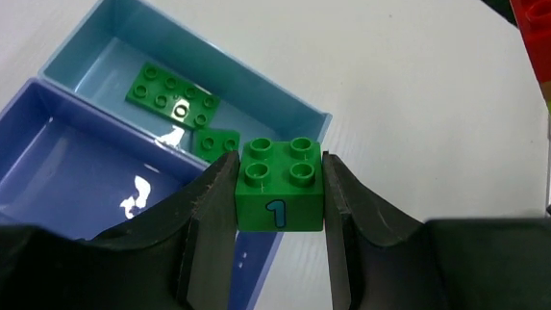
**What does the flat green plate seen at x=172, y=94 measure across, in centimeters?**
3.3 centimeters

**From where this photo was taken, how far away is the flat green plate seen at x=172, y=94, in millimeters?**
285 millimeters

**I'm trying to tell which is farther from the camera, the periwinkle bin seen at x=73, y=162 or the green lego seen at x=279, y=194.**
the periwinkle bin

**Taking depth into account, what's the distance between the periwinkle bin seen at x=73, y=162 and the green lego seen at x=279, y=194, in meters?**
0.192 meters

